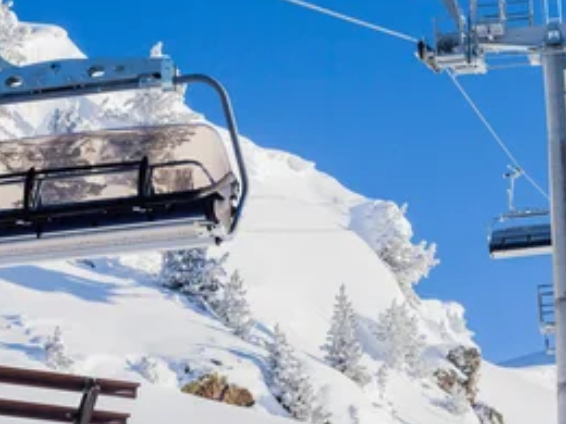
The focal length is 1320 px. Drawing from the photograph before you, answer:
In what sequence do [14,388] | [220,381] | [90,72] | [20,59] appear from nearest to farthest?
[90,72] → [14,388] → [220,381] → [20,59]

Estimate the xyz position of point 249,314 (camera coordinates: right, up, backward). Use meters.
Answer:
(-0.58, -1.77, -22.86)

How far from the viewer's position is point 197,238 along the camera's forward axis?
30.2ft

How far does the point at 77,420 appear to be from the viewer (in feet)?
34.6

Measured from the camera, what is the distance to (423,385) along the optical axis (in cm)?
2673

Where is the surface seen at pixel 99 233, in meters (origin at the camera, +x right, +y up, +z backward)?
(-1.27, -0.15, -9.27)

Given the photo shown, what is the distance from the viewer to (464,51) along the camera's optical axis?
23.6m

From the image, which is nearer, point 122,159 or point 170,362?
point 122,159

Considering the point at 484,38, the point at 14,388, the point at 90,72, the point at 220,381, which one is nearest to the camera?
the point at 90,72

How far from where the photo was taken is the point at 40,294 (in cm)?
2047

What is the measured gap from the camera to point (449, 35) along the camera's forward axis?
77.7ft

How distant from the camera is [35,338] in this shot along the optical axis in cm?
1768

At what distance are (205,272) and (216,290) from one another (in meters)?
0.46

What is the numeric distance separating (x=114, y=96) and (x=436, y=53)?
25486 mm

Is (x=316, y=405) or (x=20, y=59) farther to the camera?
(x=20, y=59)

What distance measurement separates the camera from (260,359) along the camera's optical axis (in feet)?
65.9

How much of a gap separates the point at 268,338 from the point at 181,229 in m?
14.6

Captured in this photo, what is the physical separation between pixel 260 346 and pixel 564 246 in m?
5.42

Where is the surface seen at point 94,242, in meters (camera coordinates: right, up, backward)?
(-1.31, -0.21, -9.28)

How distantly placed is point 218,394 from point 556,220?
7408 millimetres

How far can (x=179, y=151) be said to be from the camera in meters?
9.56

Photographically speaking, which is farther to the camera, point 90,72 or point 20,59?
point 20,59

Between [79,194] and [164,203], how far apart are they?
75 centimetres
